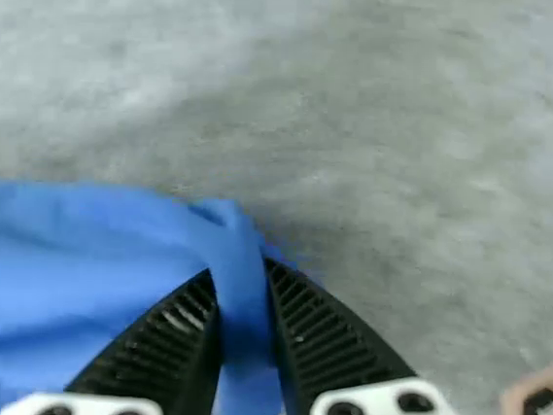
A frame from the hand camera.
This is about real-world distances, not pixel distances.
**Distance between point x=429, y=38 and point x=270, y=136 please**
The distance is about 88 mm.

**What's the 3D distance point x=413, y=187 to point x=511, y=225?**
They're about 51 mm apart.

**Estimate the real-world distance between point x=378, y=253 and point x=71, y=85.**
Best guess: 167 mm.

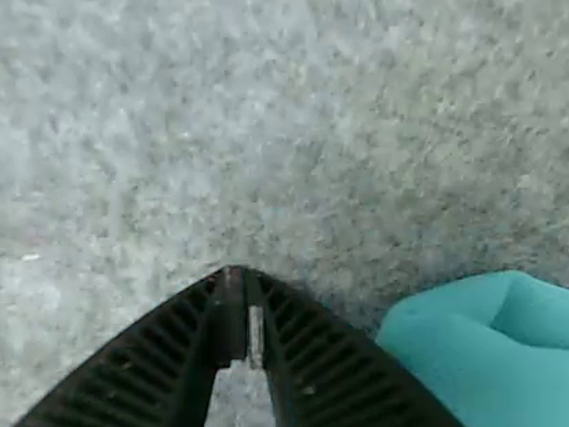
**Distance between the teal shirt @ x=535, y=376 and point x=39, y=227 please**
The distance is about 98 mm.

**What's the 3D distance point x=149, y=54 to point x=127, y=415?**
They're about 57 mm apart.

**Estimate the real-world distance between point x=491, y=378 and point x=90, y=387.**
Best guess: 76 mm.

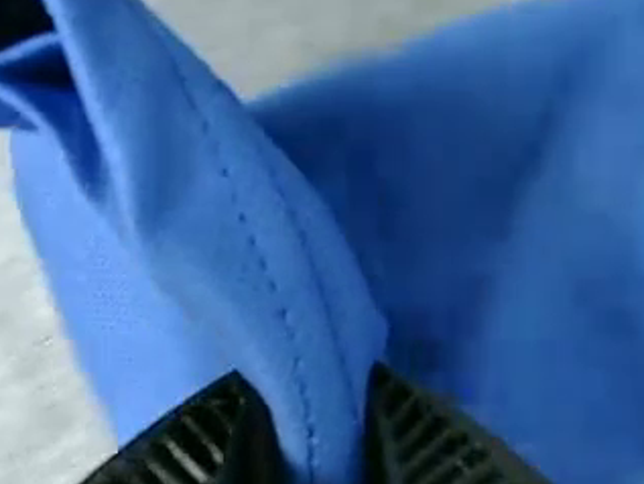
**Distance between point x=545, y=118 and point x=31, y=253 please**
The distance is about 121 mm.

**What's the 3D distance point x=417, y=62 to point x=586, y=350?**
They're about 64 mm apart.

**Estimate the real-world distance between point x=443, y=358 and point x=299, y=23.**
Best guess: 81 mm.

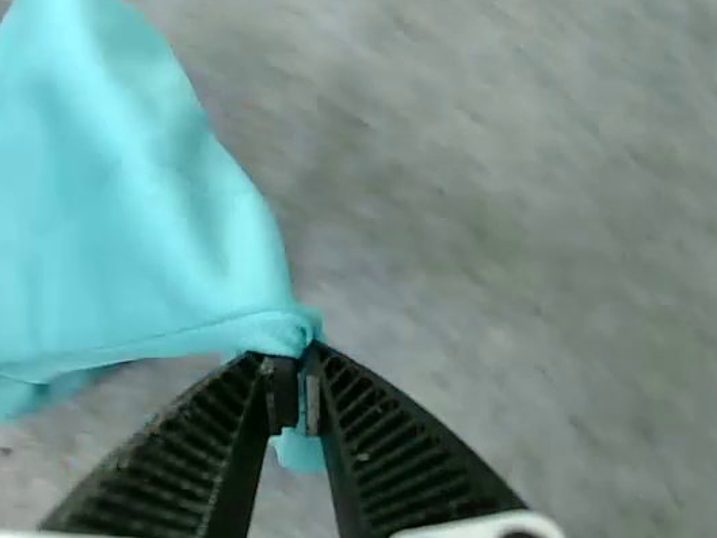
**Distance between point x=355, y=404 and point x=460, y=245 please**
The distance is about 187 mm.

**What's the 3D distance point x=298, y=77 to point x=248, y=134?**
They're about 35 mm apart.

**Estimate the real-world distance between point x=519, y=243 and point x=391, y=414.**
Best guess: 197 mm.

